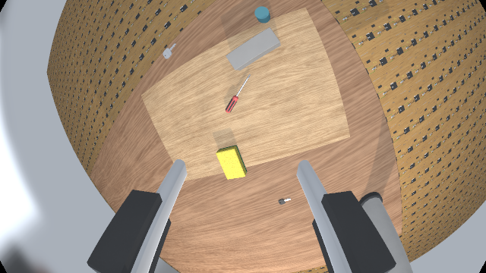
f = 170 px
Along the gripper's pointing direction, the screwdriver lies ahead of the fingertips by 298 millimetres.
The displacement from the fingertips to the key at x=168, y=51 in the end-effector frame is 211 millimetres left, 131 millimetres up and 365 millimetres forward.
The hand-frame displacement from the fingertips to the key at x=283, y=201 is 128 millimetres right, 308 millimetres down and 261 millimetres forward.
